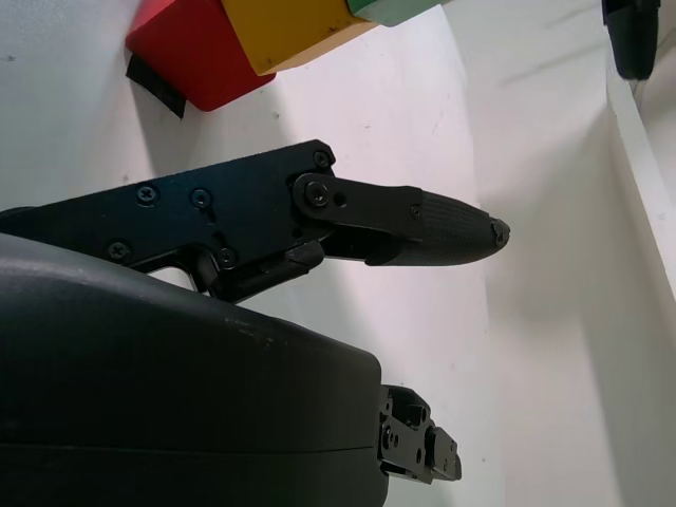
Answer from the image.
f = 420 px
est. distance the spot at (x=373, y=38) to the red block near (x=191, y=54) (inches):
10.2
the spot at (x=518, y=34) to the spot at (x=34, y=76) dist (inches):
31.1
distance camera to the red block near (x=191, y=54) (inches):
6.6
the spot at (x=41, y=59) camera distance (inches):
5.6
closer: the spot at (x=518, y=34) or the spot at (x=19, y=44):
spot at (x=19, y=44)
camera-to-spot at (x=34, y=76) distance (inches):
5.5
